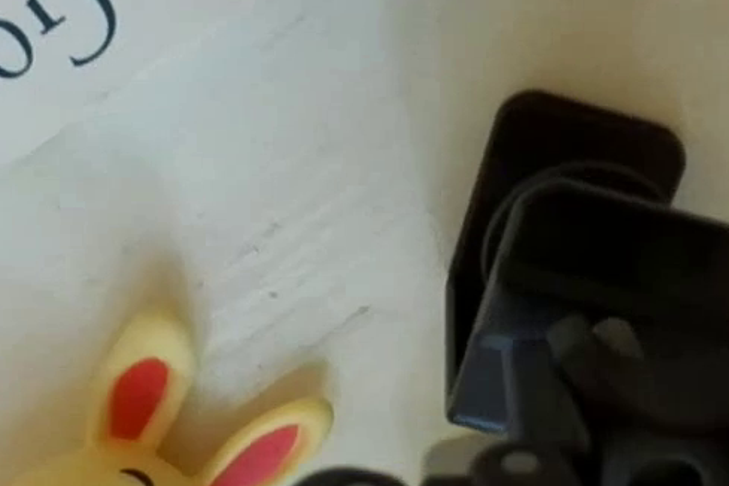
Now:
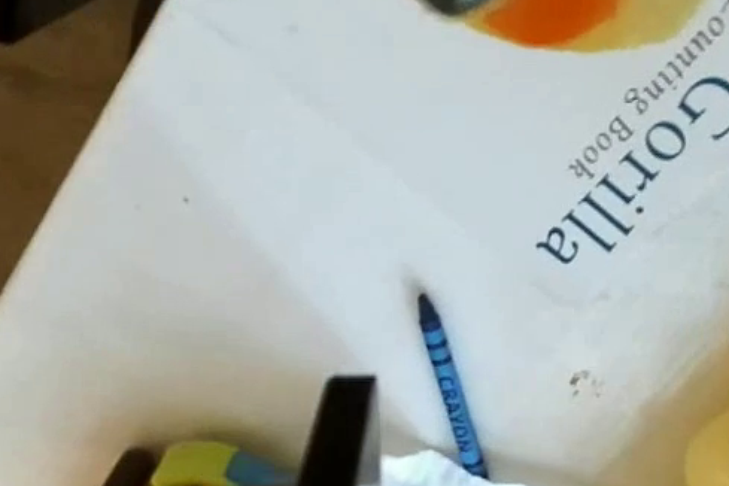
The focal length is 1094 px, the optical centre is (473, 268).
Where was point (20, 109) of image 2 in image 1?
out of view
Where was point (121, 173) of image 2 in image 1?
out of view
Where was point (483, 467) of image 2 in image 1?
out of view
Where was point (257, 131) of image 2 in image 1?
out of view
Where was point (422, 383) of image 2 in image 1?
out of view
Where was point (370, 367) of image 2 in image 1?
out of view
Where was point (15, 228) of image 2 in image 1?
out of view
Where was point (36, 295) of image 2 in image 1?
out of view
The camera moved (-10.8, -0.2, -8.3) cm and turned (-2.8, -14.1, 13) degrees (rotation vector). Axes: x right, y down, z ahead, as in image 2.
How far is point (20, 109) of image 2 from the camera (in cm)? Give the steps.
In image 1: out of view, so can't triangulate
Estimated depth: about 145.6 cm
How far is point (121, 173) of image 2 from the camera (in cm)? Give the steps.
In image 1: out of view, so can't triangulate
Estimated depth: about 36.8 cm
